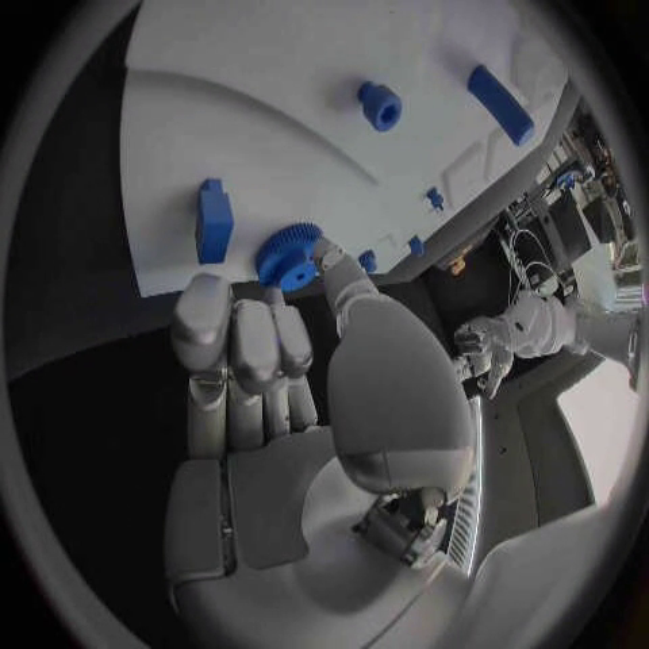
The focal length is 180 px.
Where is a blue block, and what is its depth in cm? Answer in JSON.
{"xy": [211, 221], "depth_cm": 5.7}
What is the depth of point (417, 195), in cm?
15.2
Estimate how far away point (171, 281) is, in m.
0.10
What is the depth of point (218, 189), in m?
0.07
